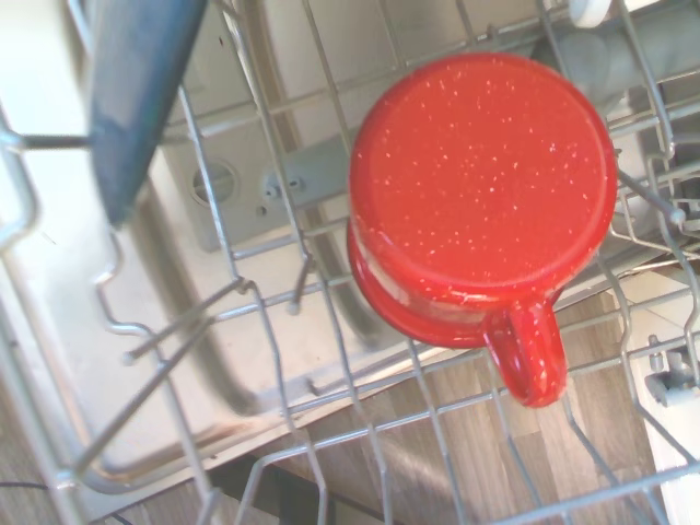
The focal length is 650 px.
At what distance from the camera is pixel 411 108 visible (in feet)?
0.663

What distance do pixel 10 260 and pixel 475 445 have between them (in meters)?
0.750

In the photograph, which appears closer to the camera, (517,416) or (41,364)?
(41,364)

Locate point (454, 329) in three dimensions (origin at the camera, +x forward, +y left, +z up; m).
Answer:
(0.250, -0.036, -0.024)

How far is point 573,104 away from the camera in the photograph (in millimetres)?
197

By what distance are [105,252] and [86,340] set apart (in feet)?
0.228

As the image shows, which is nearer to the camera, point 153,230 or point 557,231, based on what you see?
point 557,231

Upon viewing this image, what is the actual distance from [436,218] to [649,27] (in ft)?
0.531

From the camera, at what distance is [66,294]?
1.612 ft

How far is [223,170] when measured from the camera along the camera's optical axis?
0.499m

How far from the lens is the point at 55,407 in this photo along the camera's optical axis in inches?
19.42

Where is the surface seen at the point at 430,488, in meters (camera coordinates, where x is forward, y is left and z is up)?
(1.022, -0.110, -0.345)

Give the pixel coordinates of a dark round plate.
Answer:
[142, 86]

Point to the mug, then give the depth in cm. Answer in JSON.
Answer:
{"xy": [481, 186], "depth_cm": 19.5}

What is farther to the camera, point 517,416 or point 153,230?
point 517,416

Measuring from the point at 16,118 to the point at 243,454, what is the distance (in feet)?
1.035

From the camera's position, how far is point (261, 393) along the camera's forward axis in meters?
0.545

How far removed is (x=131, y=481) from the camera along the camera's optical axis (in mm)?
522

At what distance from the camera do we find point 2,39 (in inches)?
18.61
